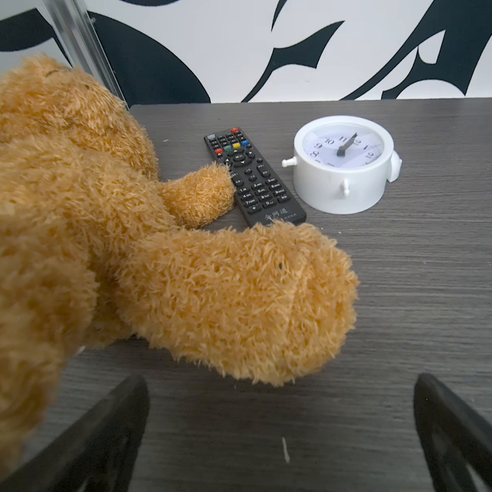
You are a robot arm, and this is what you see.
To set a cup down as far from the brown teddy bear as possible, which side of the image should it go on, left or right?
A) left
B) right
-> B
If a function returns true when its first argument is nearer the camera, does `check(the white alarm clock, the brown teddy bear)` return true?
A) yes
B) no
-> B
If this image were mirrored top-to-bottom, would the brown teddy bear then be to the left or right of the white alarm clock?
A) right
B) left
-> B
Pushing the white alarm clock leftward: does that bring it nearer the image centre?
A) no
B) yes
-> B
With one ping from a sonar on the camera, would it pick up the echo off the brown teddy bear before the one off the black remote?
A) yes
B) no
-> A
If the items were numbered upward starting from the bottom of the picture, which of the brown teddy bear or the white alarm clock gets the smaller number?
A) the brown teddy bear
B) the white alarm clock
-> A
